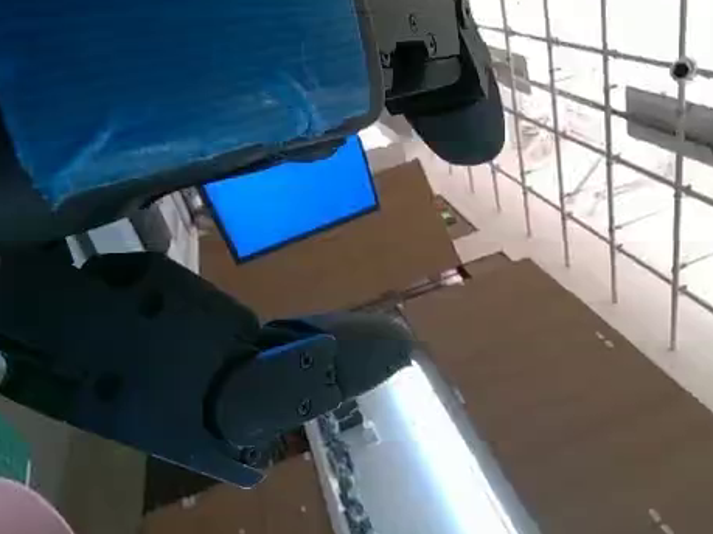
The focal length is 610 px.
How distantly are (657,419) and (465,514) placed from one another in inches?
39.23

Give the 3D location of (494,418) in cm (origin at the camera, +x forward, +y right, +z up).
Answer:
(294.5, 68.2, -74.7)

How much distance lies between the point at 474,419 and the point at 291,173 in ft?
6.648

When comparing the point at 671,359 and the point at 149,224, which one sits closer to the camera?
the point at 149,224

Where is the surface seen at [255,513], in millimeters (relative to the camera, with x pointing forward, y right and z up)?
(2737, -458, -1120)

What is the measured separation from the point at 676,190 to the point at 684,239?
30.6cm

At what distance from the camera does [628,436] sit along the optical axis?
2.679 m

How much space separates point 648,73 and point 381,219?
169.5cm

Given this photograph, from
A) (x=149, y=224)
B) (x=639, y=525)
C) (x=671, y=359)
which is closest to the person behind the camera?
(x=149, y=224)

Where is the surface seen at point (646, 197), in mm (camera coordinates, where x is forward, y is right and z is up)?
(3667, 1782, 424)

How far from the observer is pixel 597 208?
13.592ft

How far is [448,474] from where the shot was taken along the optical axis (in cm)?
288.0

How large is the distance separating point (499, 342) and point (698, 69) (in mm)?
1732

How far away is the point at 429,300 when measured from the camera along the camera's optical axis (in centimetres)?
392.0

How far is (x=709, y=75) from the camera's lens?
115.51 inches

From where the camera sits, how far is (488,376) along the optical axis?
3.214 metres

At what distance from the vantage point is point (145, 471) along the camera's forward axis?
124.78 inches

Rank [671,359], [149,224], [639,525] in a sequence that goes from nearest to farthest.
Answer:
[149,224] < [639,525] < [671,359]

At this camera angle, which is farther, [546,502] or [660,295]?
[660,295]

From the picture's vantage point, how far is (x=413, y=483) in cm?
288.0

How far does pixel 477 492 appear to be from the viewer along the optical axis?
273.6 centimetres

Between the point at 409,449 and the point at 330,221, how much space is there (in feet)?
6.438

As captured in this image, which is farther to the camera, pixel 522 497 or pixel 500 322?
pixel 500 322
